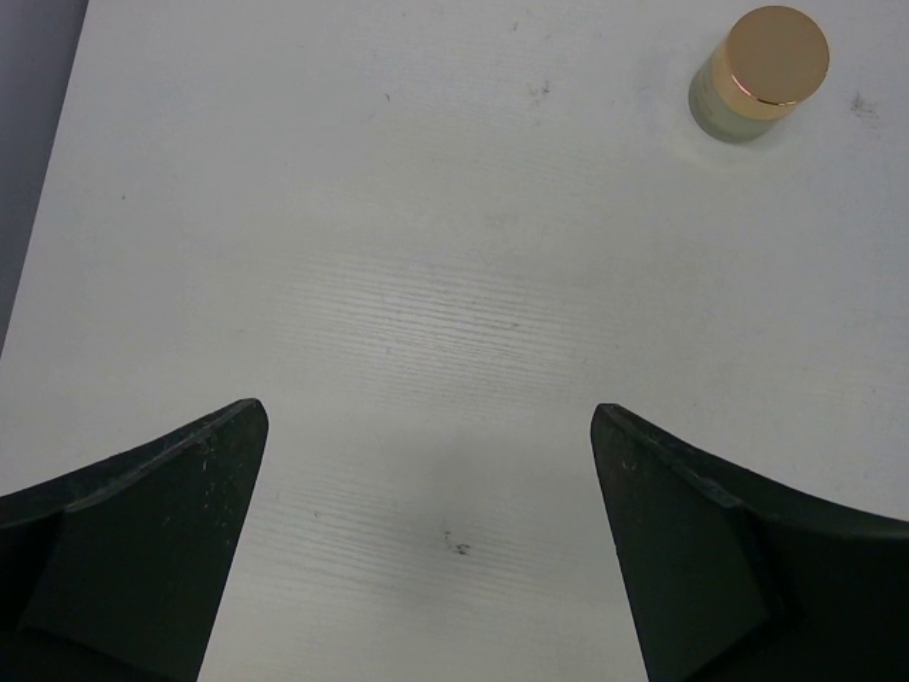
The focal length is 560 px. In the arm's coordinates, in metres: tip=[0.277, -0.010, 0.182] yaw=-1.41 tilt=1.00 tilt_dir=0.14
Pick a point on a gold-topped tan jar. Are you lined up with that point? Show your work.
Gold-topped tan jar: at (771, 63)
Spot straight below the gripper: (433, 415)
Gap right in the image ≈ 0.175 m
Gap up in the image ≈ 0.182 m
Image right, in the arm's axes = (cos(yaw), sin(yaw)) = (cos(-1.41), sin(-1.41)) = (0.160, -0.987)
Image up, in the arm's axes = (-sin(yaw), cos(yaw)) = (0.987, 0.160)
Move = gap right × image right + gap up × image up = 0.175 × (0.160, -0.987) + 0.182 × (0.987, 0.160) = (0.208, -0.144) m
New position = tip + move = (0.277, -0.010) + (0.208, -0.144) = (0.485, -0.154) m
Length of the move = √(0.208² + (-0.144)²) = 0.253 m
Lined up (within 0.02 m)? 0.253 ≥ 0.02, so no
